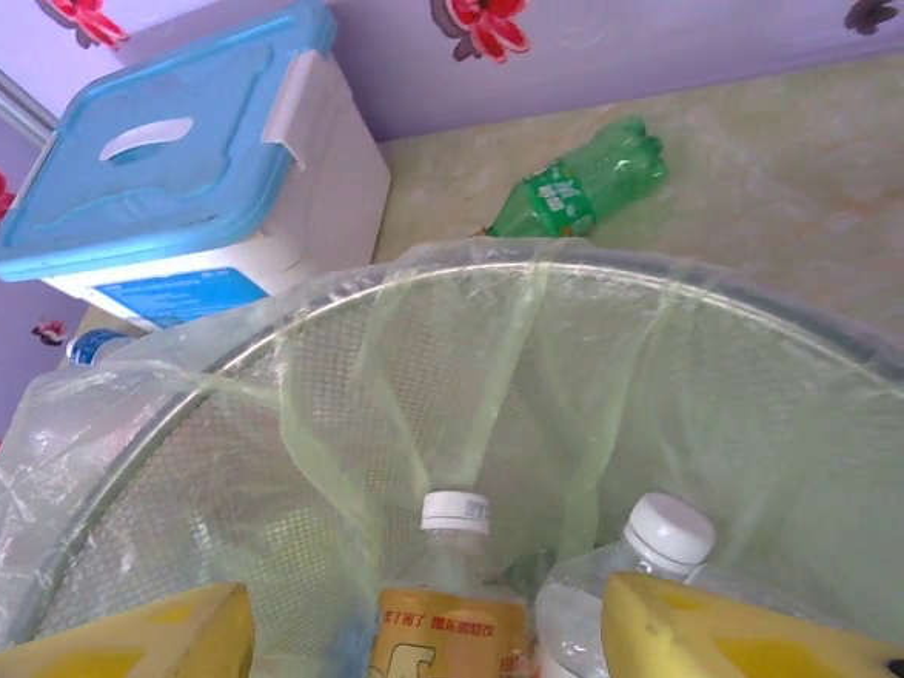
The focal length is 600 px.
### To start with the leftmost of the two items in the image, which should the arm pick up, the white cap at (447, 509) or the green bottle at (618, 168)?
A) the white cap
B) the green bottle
A

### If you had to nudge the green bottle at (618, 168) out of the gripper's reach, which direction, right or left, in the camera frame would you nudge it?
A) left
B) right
B

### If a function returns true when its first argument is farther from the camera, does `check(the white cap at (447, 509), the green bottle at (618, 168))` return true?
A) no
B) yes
A

